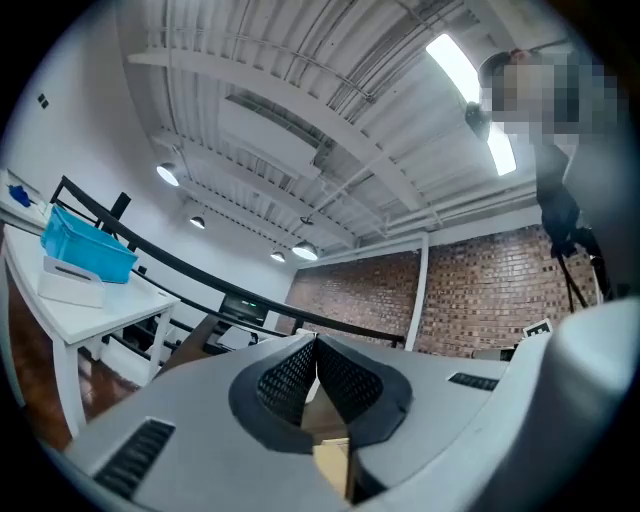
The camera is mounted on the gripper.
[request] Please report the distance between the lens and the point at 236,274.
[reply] About 546.6 cm
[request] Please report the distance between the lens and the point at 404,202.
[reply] About 201.4 cm
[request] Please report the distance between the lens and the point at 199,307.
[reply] About 88.5 cm
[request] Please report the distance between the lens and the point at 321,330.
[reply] About 359.1 cm
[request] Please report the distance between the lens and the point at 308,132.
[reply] About 178.8 cm
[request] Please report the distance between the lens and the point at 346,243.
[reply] About 374.1 cm
